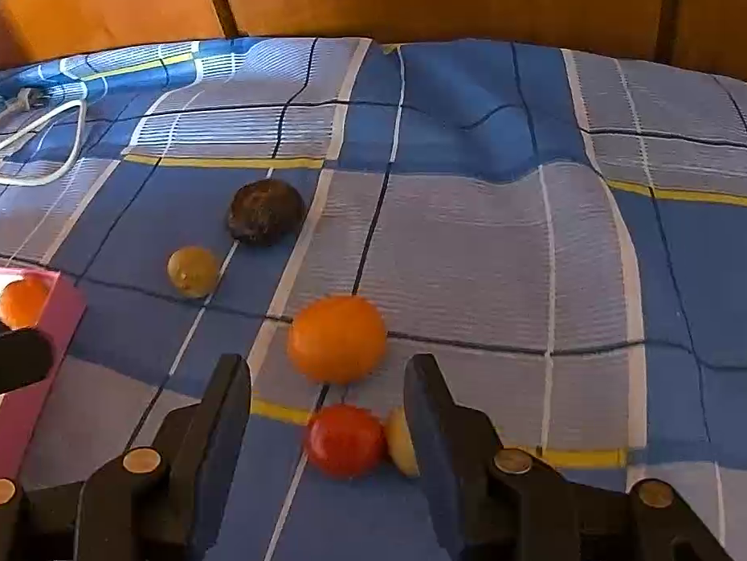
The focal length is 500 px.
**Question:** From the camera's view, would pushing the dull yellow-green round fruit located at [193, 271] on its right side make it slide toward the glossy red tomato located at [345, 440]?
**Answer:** no

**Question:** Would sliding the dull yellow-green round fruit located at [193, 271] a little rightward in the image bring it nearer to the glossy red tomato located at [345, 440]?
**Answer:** yes

